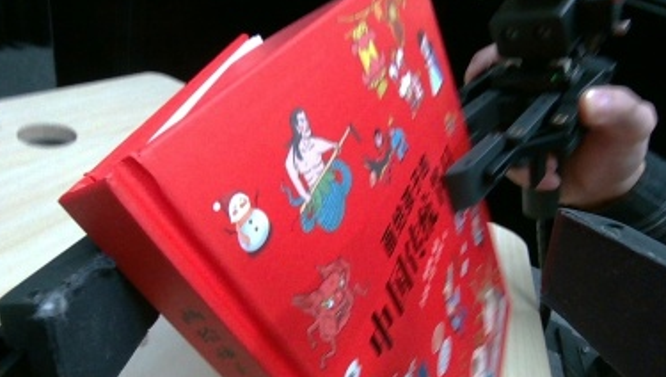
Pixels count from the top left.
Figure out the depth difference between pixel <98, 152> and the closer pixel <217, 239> Pixel <98, 152> sits 30.6 cm further back.
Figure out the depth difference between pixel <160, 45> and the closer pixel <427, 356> Pixel <160, 45> sits 139.5 cm further back.
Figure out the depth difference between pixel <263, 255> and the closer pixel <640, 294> Pixel <263, 255> sits 2.0 cm further back.
